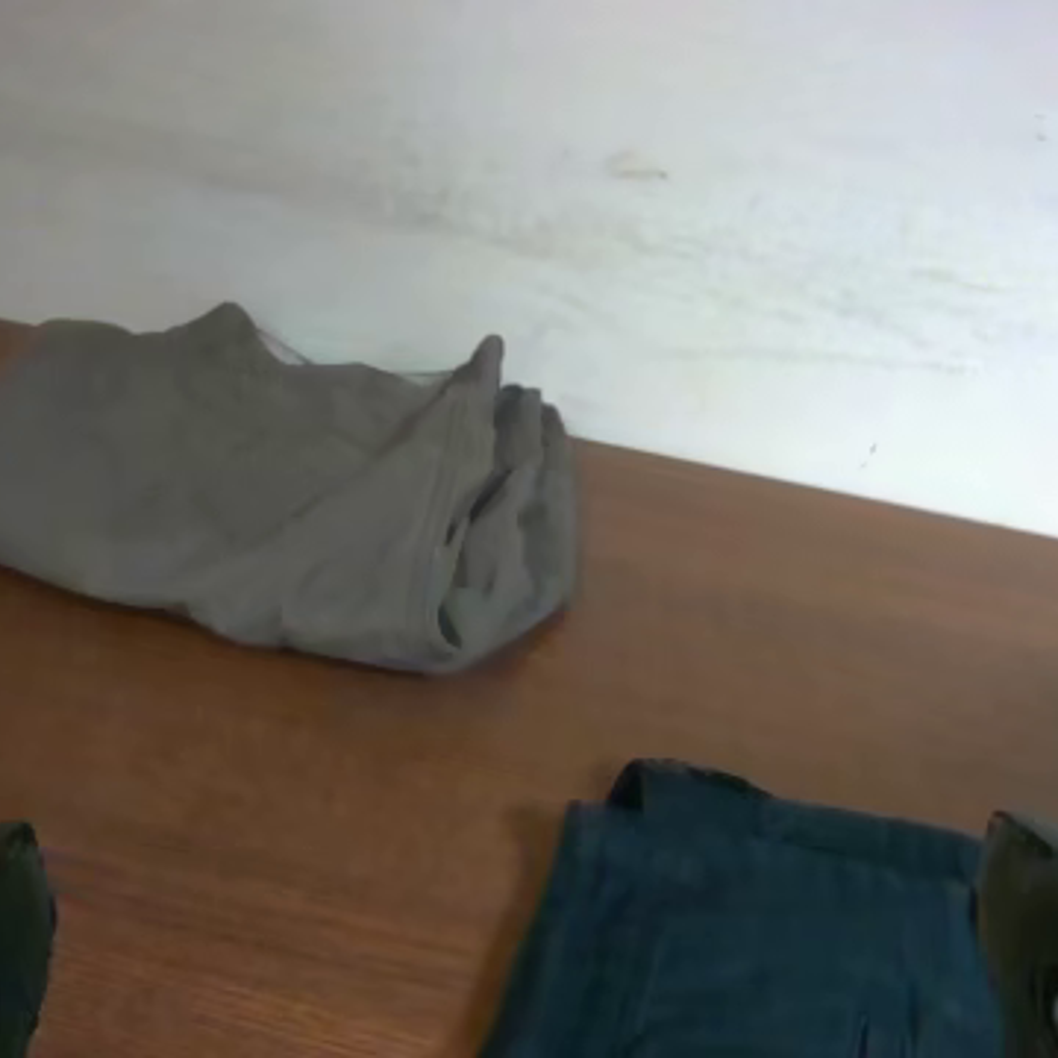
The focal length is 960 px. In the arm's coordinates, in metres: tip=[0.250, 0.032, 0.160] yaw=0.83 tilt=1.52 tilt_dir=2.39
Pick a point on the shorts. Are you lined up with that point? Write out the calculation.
Shorts: pixel (783, 912)
Where the gripper would land, going straight down: below the image
Error right in the image ≈ 0.112 m
Error up in the image ≈ 0.139 m
Image right, in the arm's axes = (cos(yaw), sin(yaw)) = (cos(0.83), sin(0.83)) = (0.675, 0.738)
Image up, in the arm's axes = (-sin(yaw), cos(yaw)) = (-0.738, 0.675)
Move = error right · image right + error up · image up = 0.112 · (0.675, 0.738) + 0.139 · (-0.738, 0.675) = (-0.027, 0.176) m
Goal = tip + move = (0.250, 0.032) + (-0.027, 0.176) = (0.223, 0.208) m
Length of the move = √((-0.027)² + 0.176²) = 0.178 m
Lined up (within 0.02 m)? 0.178 ≥ 0.02, so no
